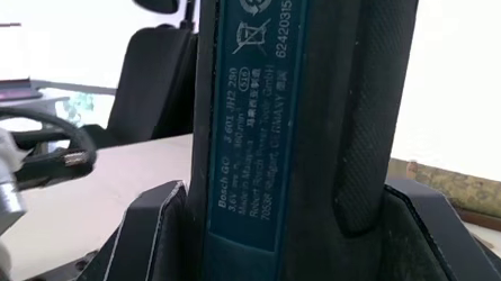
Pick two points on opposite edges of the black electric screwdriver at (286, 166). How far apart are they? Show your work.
True size ~ 3.3 cm
Edge pixels: (193, 161), (385, 173)
Apparent size = sqrt((385 - 193)**2 + (173 - 161)**2) = 192 px
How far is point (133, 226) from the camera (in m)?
0.074
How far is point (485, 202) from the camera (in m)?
0.537
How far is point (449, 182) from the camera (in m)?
0.563
